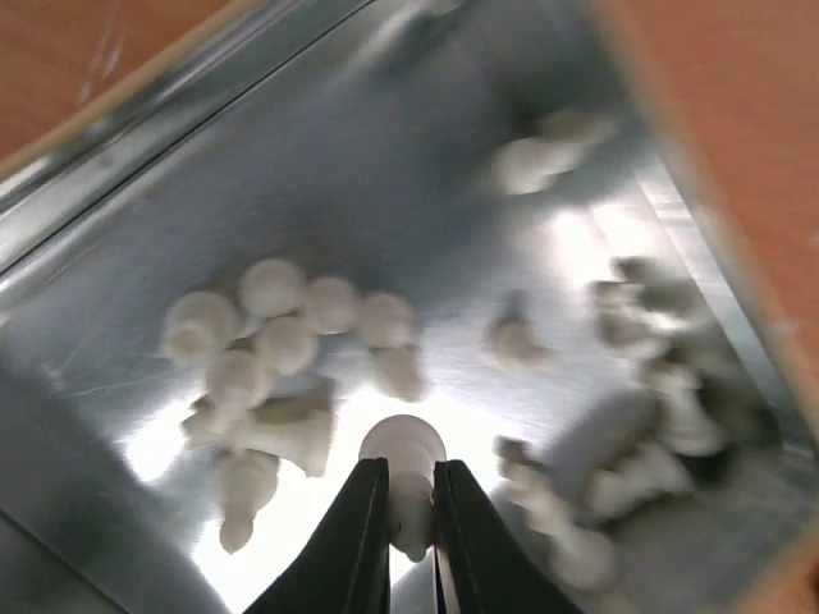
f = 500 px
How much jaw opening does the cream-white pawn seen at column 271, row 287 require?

1.8 cm.

